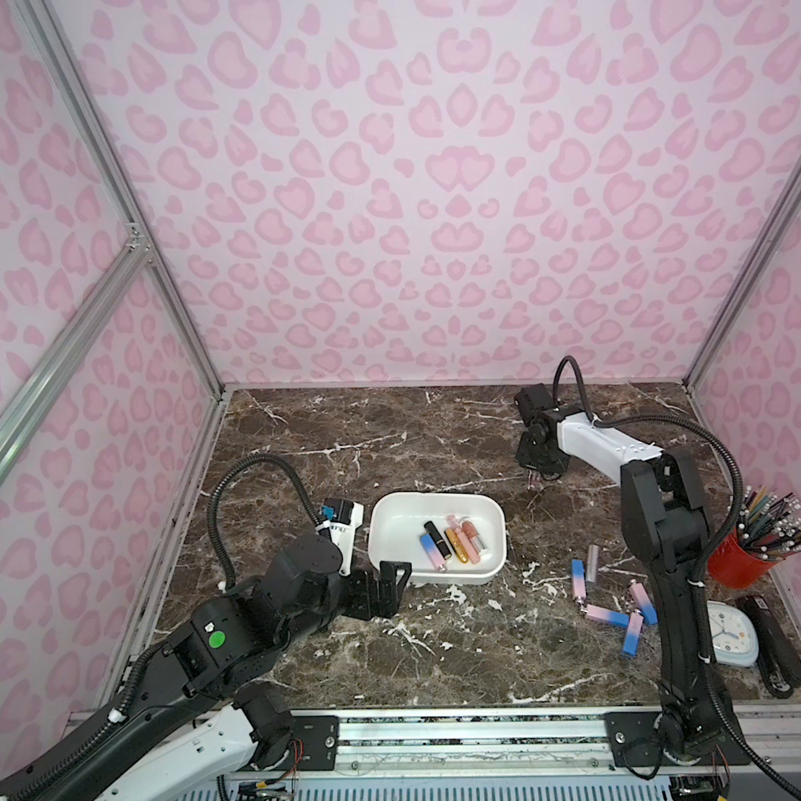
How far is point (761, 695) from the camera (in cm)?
79.5
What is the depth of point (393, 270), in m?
1.044
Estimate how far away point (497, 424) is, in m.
1.157
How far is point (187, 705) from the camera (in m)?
0.450
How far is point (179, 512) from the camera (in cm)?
106.5
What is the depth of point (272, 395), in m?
1.234
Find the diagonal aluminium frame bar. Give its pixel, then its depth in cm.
(39, 388), 68.8 cm
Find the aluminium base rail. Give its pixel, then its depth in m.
(795, 739), 0.762 m
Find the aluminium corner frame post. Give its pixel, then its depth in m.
(115, 169), 0.850 m
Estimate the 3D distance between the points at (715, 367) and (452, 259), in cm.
69.0
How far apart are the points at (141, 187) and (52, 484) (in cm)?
54.4
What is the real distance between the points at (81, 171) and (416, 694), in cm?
100.6
